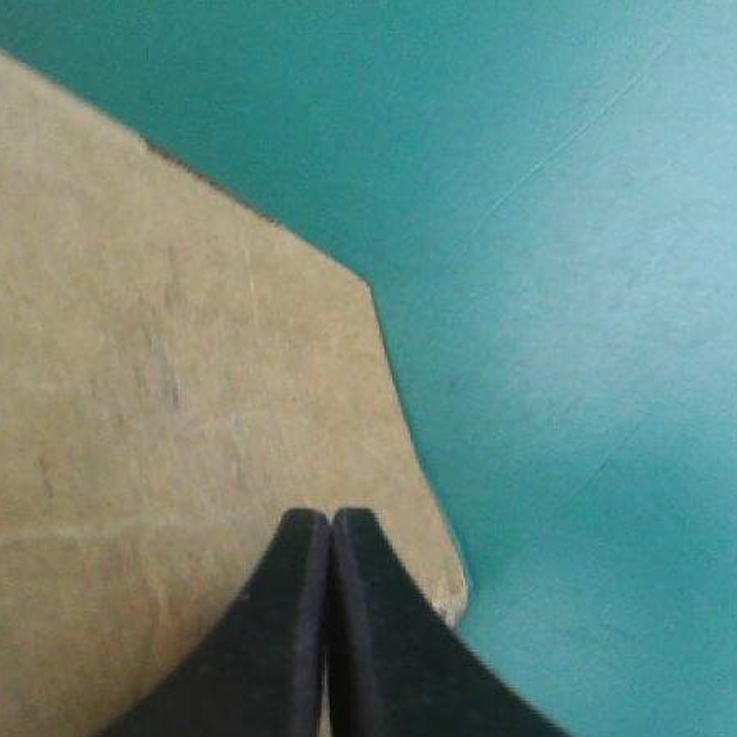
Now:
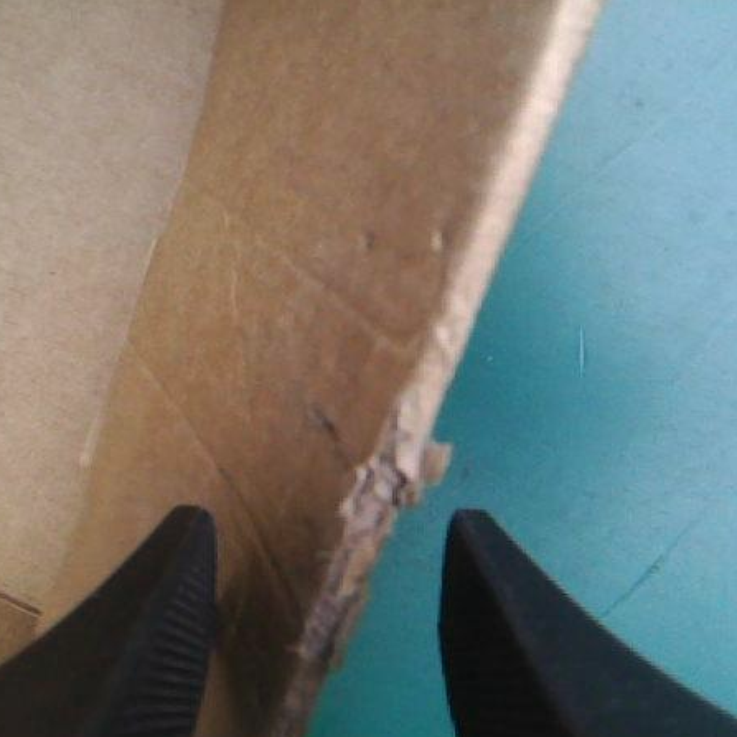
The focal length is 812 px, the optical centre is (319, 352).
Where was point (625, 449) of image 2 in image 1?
[583, 360]
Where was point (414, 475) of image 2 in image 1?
moved
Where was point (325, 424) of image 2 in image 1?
moved
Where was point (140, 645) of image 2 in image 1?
on the gripper
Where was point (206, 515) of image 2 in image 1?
on the gripper
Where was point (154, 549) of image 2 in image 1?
on the gripper
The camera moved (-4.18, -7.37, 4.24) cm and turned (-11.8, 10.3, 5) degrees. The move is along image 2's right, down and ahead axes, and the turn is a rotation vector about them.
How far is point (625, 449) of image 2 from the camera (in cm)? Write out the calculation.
Match in image 1: (583, 360)
Lens distortion: small
Corrected for the turn = (583, 360) rotated by (11.8, -10.3, -5) degrees = (425, 177)
Parallax in y = 177 - 449 = -272 px
Pixels from centre = 177 - 352 = -175 px
Depth = (focal length * move down - pixels from centre * move ahead) / parallax = (812 * (-7.37) - (-175) * 4.24) / (-272) = (-5984.44 - (-742)) / (-272) = -5242.44 / (-272) = 19.3 cm
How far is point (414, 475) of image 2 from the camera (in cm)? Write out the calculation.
Match in image 1: it moved, so can't triangulate
Depth by eye ~ 9.9 cm
